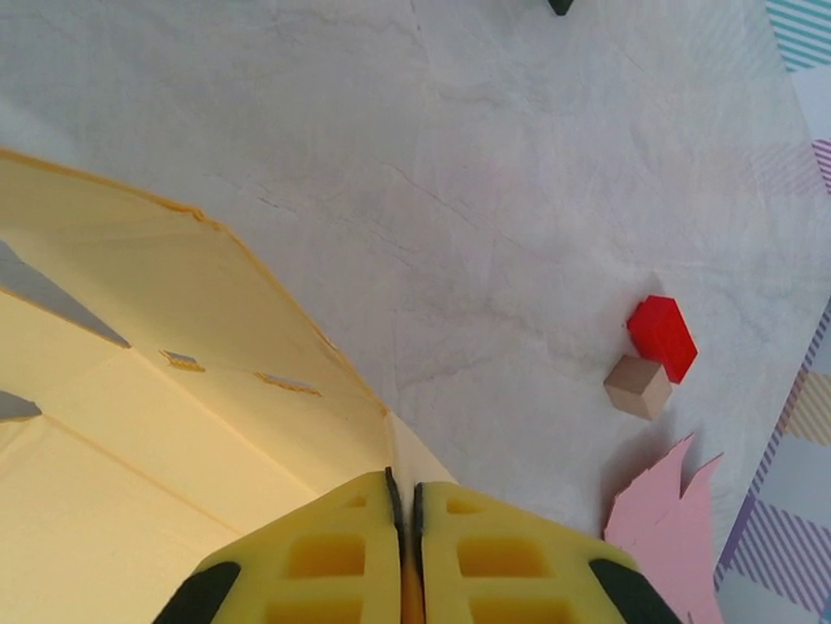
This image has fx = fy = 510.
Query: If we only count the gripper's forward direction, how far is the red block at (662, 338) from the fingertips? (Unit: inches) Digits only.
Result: 9.7
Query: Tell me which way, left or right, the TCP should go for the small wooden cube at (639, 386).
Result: right
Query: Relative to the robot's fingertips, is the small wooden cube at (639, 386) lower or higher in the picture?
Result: higher
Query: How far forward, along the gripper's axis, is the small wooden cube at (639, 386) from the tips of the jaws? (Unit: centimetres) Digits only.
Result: 22.0
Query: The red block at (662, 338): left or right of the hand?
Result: right
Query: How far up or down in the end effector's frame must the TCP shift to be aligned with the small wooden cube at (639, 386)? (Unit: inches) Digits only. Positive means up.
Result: -4.9
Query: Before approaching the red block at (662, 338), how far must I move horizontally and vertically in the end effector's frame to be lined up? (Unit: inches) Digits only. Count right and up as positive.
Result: 7.1, -3.9
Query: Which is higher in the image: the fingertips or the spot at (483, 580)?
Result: the fingertips
